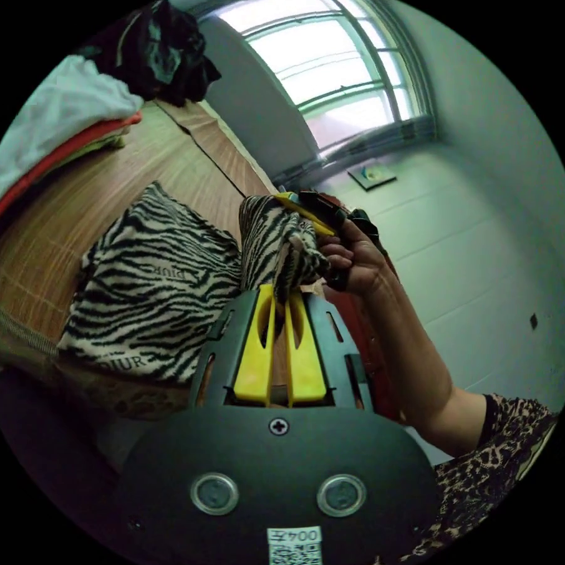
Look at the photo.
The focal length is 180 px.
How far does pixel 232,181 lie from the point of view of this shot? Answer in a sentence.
As far as I can tell, pixel 232,181 is 0.917 meters from the camera.
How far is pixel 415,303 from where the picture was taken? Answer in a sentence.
The z-distance from the camera to pixel 415,303 is 1.473 meters.
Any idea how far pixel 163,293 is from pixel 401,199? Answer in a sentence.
The distance of pixel 163,293 from pixel 401,199 is about 2.759 meters.
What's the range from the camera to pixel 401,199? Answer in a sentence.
Looking through the camera, pixel 401,199 is about 1.965 meters away.
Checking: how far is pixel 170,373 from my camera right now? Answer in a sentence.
The distance between the lens and pixel 170,373 is 0.224 meters.
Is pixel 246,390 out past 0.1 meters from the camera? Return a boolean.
false
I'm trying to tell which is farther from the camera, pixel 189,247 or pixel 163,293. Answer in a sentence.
Between pixel 189,247 and pixel 163,293, the more distant from the lens is pixel 189,247.
